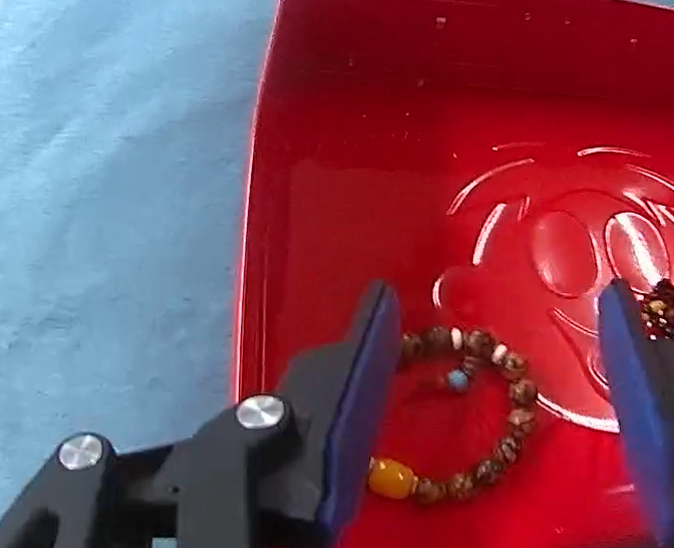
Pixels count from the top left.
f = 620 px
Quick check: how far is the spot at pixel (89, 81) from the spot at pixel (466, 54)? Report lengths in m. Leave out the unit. 0.177
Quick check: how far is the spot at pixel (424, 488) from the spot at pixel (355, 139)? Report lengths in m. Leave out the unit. 0.146
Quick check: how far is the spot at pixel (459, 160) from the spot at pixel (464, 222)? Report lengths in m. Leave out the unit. 0.032
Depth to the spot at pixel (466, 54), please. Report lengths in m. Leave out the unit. 0.243
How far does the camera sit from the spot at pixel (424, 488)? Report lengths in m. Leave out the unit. 0.194
